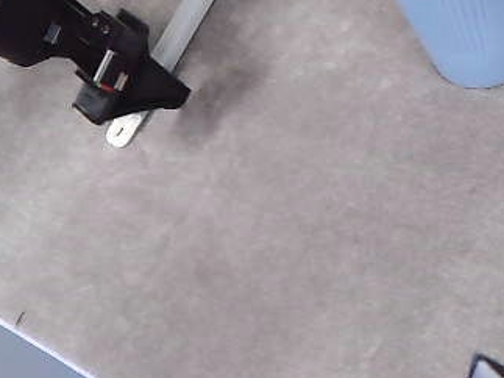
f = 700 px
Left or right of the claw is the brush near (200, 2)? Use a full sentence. Compared with the jaws, the brush near (200, 2) is off to the left.
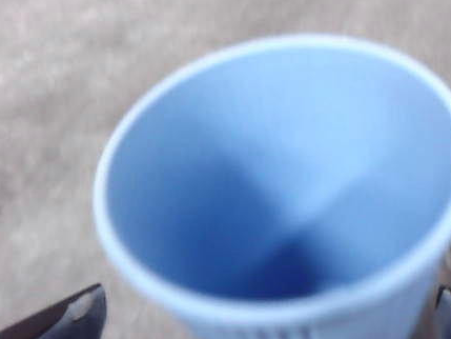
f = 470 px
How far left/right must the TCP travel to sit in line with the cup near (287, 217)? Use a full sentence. In the left-right direction, the cup near (287, 217) is displaced from the claw by 0.2 inches right.
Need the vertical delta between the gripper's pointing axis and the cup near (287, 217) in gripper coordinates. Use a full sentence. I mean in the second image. Relative to where the jaws point in the wrist view, the cup near (287, 217) is 0.4 inches up.
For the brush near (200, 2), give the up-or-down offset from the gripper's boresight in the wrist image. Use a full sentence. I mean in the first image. The end-effector-frame vertical offset from the gripper line to the brush near (200, 2) comes out to 1.9 inches up.
